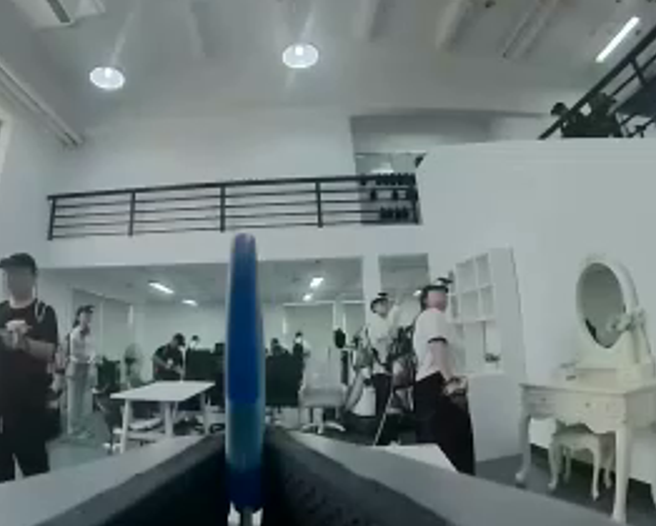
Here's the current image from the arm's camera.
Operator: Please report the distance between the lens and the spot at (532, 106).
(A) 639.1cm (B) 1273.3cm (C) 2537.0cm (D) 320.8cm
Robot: (A) 639.1cm
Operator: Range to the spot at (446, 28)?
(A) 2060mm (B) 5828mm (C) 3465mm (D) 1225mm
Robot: (B) 5828mm
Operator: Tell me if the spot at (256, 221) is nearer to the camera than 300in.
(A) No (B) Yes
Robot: (B) Yes
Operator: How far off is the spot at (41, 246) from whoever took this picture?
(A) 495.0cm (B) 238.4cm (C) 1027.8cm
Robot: (A) 495.0cm
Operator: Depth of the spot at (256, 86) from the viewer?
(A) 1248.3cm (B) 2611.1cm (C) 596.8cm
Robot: (C) 596.8cm
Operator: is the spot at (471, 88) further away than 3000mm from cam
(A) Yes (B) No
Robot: (A) Yes
